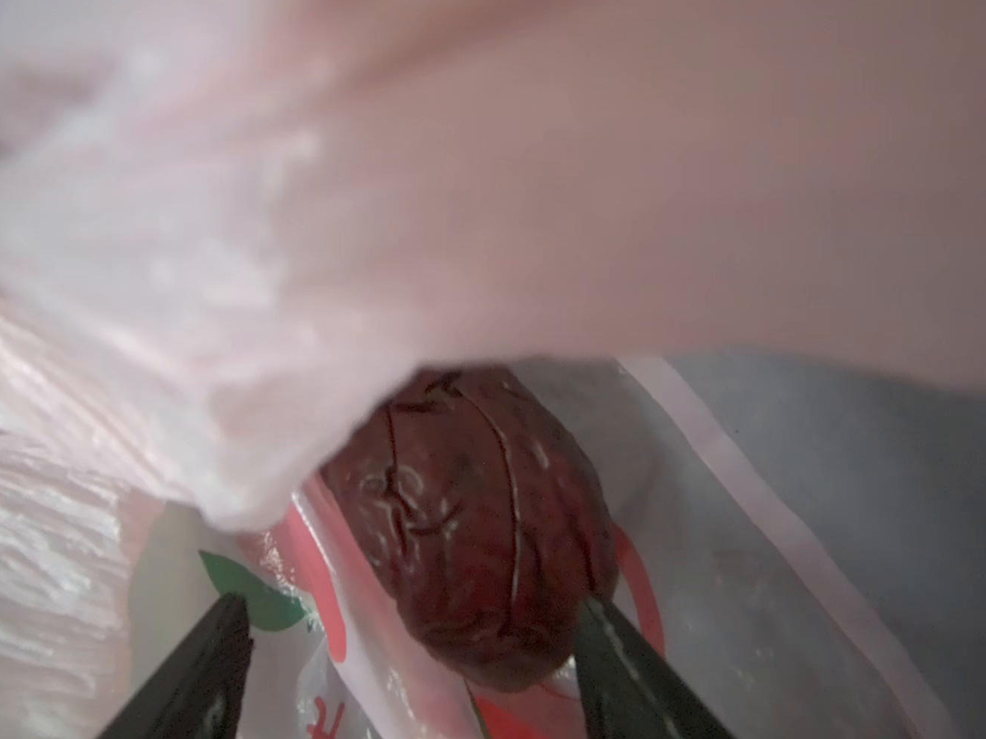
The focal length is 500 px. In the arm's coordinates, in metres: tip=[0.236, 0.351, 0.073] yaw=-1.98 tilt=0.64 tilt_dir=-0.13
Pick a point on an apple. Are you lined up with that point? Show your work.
Apple: at (476, 531)
Going straight down, the gripper lands at: (433, 607)
Gap right in the image ≈ 0.009 m
Gap up in the image ≈ 0.014 m
Image right, in the arm's axes = (cos(yaw), sin(yaw)) = (cos(-1.98), sin(-1.98)) = (-0.398, -0.917)
Image up, in the arm's axes = (-sin(yaw), cos(yaw)) = (0.917, -0.398)
Move = gap right × image right + gap up × image up = 0.009 × (-0.398, -0.917) + 0.014 × (0.917, -0.398) = (0.009, -0.014) m
Goal = tip + move = (0.236, 0.351) + (0.009, -0.014) = (0.245, 0.337) m
Distance to move = √(0.009² + (-0.014)²) = 0.017 m
Lined up (within 0.02 m)? 0.017 < 0.02, so yes
